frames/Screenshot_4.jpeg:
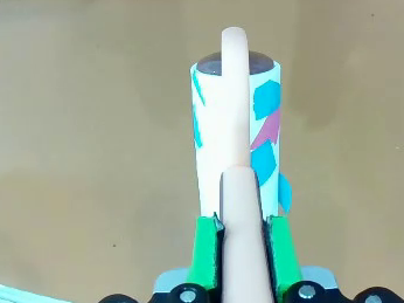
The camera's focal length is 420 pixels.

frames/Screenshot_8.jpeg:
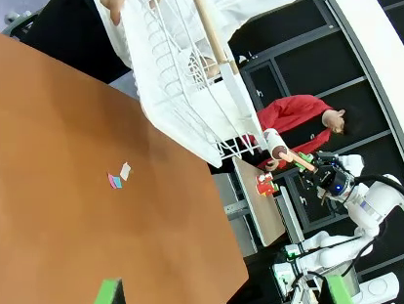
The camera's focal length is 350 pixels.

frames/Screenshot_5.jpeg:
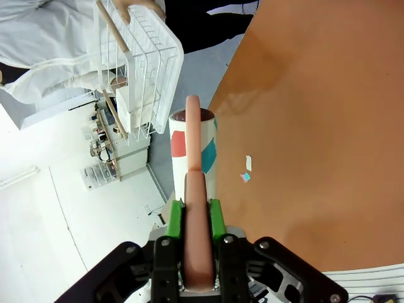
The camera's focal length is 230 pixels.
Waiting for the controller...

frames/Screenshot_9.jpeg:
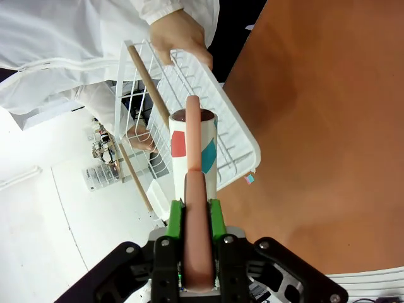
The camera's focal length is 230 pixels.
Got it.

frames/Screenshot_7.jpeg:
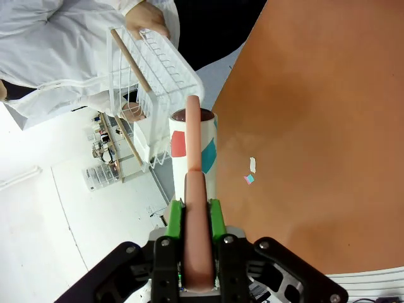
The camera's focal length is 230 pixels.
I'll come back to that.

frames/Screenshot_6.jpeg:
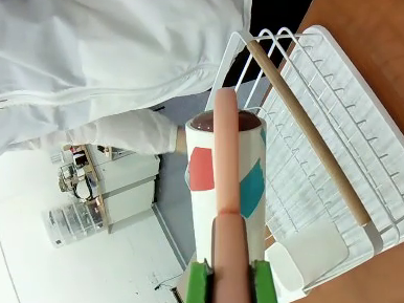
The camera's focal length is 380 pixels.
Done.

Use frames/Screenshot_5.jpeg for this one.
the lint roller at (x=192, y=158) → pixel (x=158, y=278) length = 4.6 inches
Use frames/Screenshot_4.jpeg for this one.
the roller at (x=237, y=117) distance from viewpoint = 7.3 inches
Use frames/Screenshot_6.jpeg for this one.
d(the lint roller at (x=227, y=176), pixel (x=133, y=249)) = 210.2 inches
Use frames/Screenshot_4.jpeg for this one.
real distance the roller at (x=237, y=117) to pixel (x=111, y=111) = 11.4 inches
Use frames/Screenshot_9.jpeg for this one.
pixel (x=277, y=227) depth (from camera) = 25.3 inches
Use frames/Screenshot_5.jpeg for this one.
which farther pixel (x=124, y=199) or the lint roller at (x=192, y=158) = pixel (x=124, y=199)
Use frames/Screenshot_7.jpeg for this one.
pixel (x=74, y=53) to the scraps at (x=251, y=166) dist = 23.7 inches
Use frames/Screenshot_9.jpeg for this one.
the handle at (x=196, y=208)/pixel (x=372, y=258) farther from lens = pixel (x=372, y=258)
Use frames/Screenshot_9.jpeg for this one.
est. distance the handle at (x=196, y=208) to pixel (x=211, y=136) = 3.3 inches
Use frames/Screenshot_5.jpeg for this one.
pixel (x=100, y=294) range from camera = 3.0 inches
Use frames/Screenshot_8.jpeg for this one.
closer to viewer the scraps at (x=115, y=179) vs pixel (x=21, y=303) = pixel (x=21, y=303)
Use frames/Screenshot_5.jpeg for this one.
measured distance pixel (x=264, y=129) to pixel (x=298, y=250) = 14.2 inches
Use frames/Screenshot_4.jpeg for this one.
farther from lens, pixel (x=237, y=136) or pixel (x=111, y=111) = pixel (x=111, y=111)
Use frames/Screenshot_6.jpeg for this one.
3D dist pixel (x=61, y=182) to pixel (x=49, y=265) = 46.6 inches
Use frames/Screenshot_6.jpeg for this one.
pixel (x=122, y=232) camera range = 209.2 inches
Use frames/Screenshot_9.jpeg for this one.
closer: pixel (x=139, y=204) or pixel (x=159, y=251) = pixel (x=159, y=251)
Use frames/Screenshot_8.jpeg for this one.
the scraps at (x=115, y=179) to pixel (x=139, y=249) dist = 5.3 inches
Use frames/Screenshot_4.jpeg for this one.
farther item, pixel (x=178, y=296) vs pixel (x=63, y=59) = pixel (x=63, y=59)
